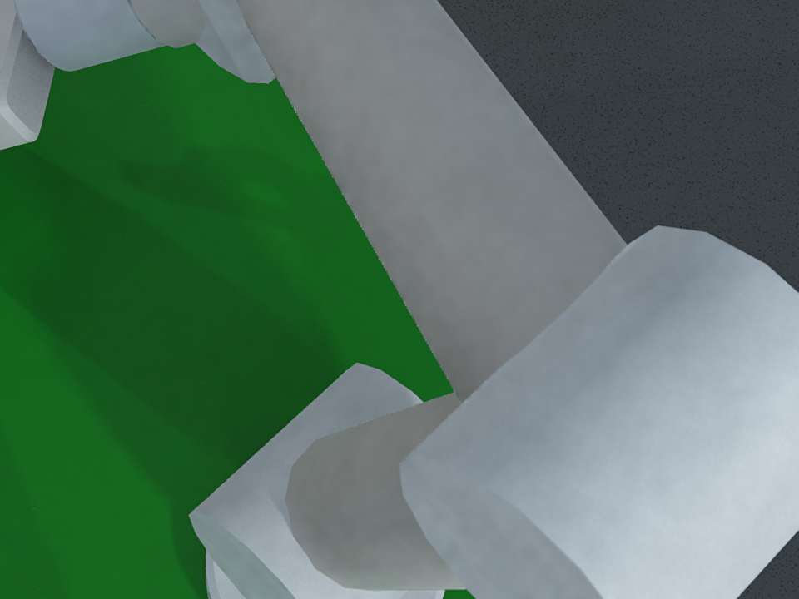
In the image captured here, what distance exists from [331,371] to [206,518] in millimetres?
208

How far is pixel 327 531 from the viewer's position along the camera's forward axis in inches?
27.31

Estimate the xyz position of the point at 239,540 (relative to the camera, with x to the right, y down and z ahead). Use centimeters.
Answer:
(-7.0, 10.6, 74.5)

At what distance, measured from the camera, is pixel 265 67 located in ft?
2.56

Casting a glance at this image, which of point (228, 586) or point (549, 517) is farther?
point (228, 586)

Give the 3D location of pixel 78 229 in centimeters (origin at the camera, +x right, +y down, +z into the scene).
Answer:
(-18.5, -4.0, 97.7)

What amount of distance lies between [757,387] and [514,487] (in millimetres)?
75

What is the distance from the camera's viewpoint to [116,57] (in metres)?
0.84

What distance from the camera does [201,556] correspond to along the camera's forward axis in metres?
0.91

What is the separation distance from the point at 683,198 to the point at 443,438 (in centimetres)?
149.5

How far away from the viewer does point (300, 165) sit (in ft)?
3.31

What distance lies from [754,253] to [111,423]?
1.13m

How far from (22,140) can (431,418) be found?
0.32m

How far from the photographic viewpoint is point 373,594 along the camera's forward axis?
0.76 m

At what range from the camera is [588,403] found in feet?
1.52

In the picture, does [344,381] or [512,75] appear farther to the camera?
[512,75]

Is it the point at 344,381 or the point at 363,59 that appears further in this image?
the point at 344,381

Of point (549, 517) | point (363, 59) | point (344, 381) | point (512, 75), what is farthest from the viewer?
point (512, 75)

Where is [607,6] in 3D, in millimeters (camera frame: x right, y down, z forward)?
(247, -349, 2022)

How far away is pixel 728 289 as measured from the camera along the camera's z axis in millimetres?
480

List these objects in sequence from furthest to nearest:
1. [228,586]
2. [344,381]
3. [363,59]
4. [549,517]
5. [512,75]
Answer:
1. [512,75]
2. [228,586]
3. [344,381]
4. [363,59]
5. [549,517]

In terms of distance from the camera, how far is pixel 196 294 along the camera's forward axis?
3.179 ft
